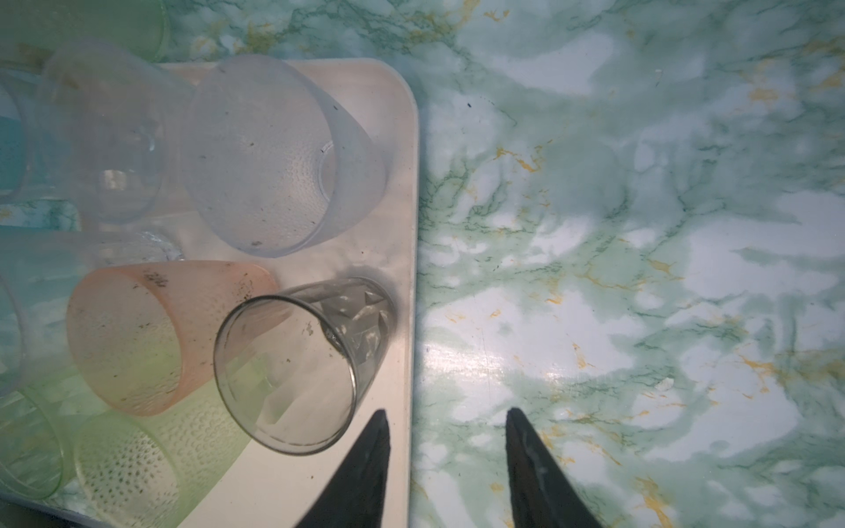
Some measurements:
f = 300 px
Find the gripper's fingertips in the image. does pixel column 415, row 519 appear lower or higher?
Lower.
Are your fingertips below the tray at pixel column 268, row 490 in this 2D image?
No.
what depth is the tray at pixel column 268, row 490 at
Around 0.250m.
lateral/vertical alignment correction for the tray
0.149m to the left, then 0.191m down.
